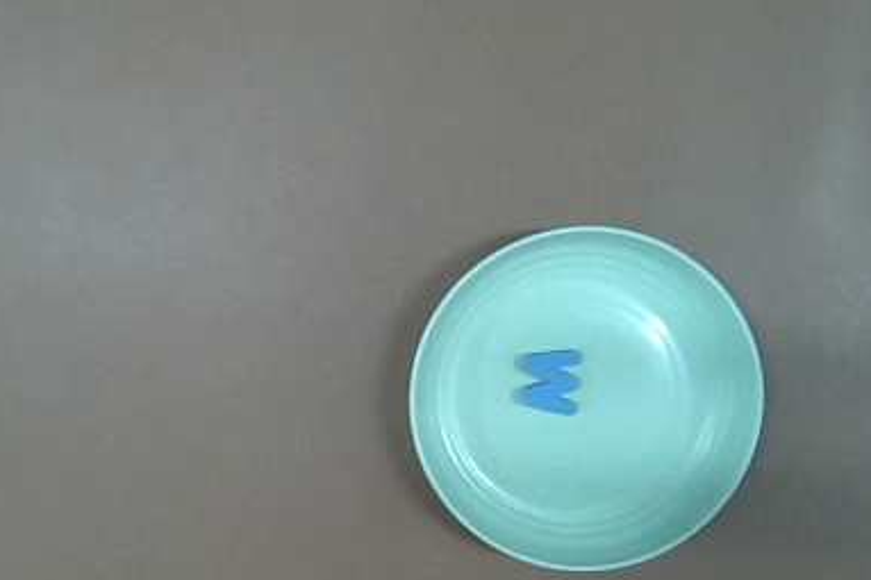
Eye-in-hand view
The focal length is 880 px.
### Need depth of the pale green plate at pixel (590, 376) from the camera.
523 mm

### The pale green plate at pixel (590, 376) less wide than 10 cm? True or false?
False

